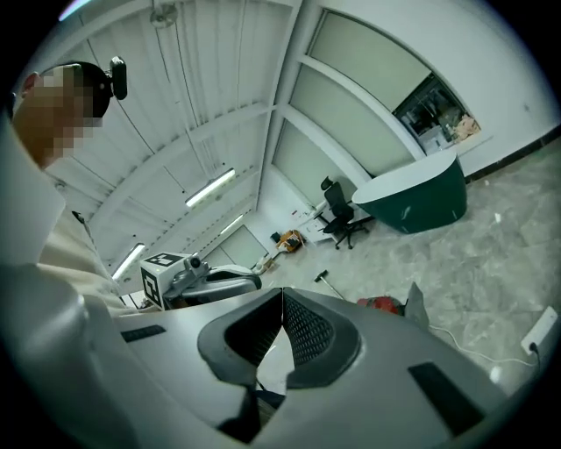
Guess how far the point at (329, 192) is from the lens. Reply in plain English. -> The distance from the camera to the point at (329, 192) is 96.9 inches.
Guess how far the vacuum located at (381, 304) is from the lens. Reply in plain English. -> The distance from the camera to the vacuum located at (381, 304) is 18.9 inches.
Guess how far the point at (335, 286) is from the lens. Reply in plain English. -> The distance from the camera to the point at (335, 286) is 60.7 inches.
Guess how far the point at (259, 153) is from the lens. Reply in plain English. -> The distance from the camera to the point at (259, 153) is 126.5 inches.
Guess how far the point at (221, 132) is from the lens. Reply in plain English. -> The distance from the camera to the point at (221, 132) is 74.2 inches.
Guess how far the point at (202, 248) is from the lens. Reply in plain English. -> The distance from the camera to the point at (202, 248) is 181.4 inches.
